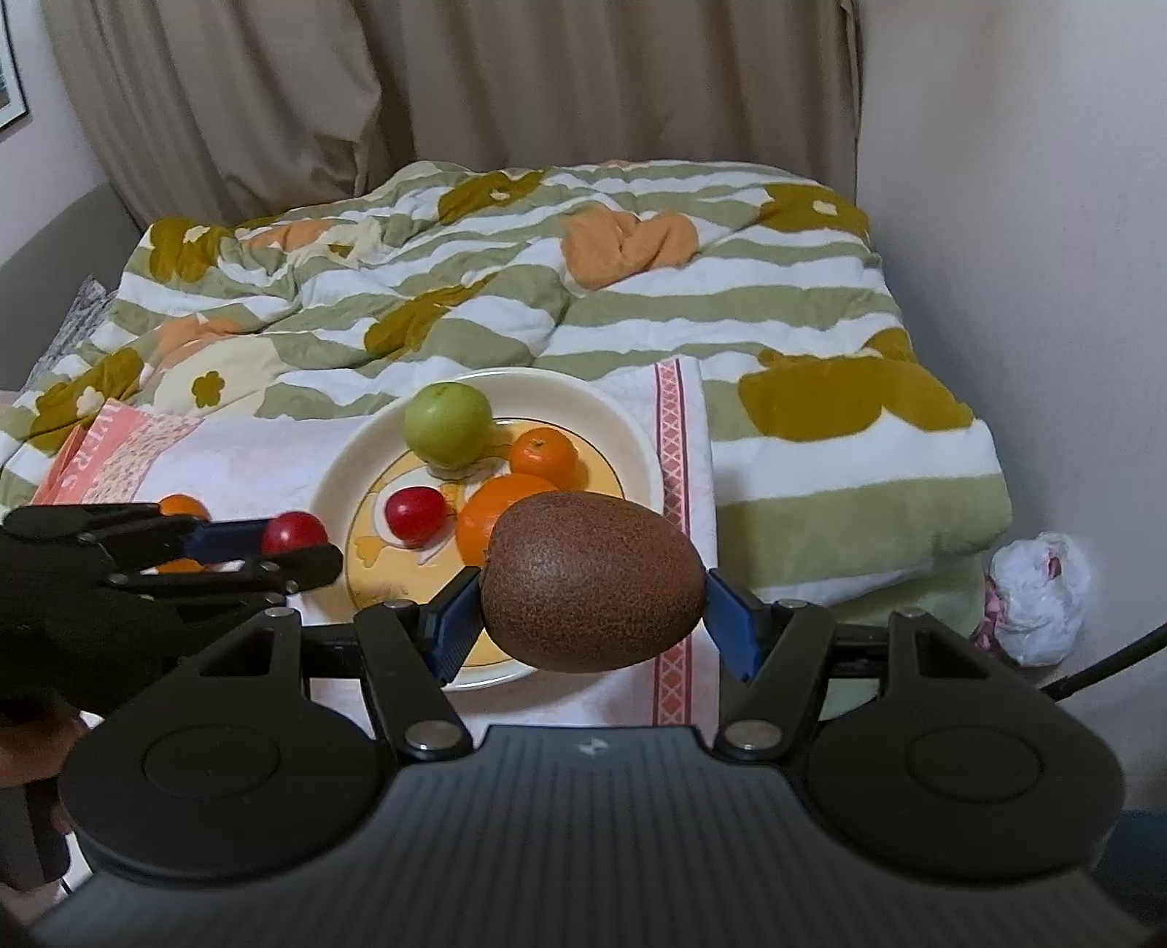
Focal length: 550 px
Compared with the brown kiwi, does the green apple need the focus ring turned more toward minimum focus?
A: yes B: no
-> B: no
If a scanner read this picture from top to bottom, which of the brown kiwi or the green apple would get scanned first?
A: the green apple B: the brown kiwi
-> A: the green apple
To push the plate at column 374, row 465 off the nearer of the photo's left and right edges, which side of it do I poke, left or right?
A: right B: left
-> A: right
